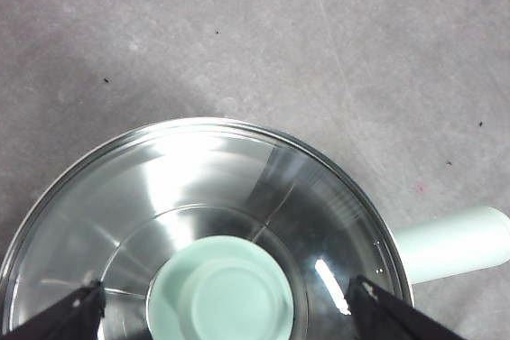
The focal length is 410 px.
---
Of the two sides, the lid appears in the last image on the left.
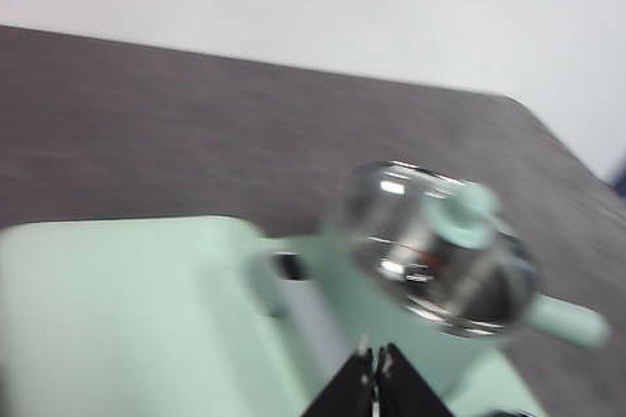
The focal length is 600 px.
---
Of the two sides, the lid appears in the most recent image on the right.
